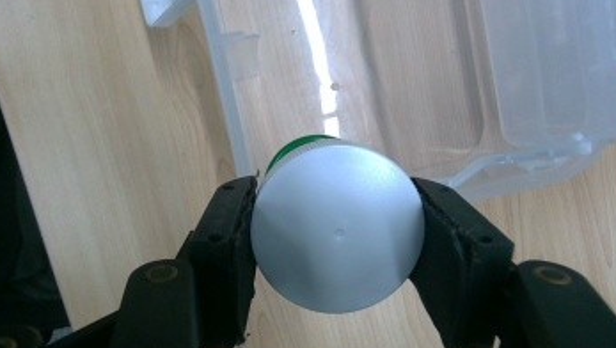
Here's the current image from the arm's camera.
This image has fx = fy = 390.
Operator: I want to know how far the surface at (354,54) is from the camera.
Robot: 28.0 cm
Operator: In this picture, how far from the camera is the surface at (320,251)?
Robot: 8.7 cm
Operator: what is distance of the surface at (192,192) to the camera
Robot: 27.4 cm
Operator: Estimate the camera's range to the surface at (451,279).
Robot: 7.7 cm
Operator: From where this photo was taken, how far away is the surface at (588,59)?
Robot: 30.3 cm
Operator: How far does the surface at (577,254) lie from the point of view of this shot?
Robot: 31.3 cm
